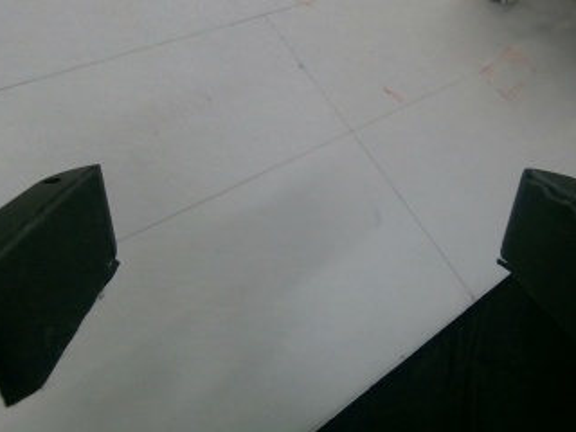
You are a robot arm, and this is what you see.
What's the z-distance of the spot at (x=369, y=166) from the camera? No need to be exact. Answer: approximately 0.21m
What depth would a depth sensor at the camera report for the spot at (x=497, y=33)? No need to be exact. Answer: approximately 0.28m
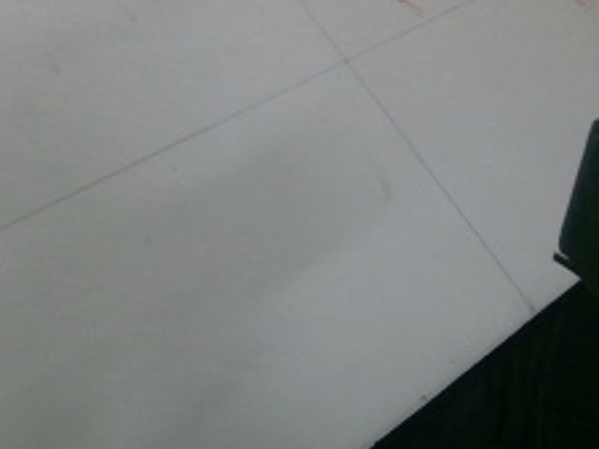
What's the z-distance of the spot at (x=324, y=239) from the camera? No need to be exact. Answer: approximately 0.18m
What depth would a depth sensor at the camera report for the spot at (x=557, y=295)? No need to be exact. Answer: approximately 0.20m
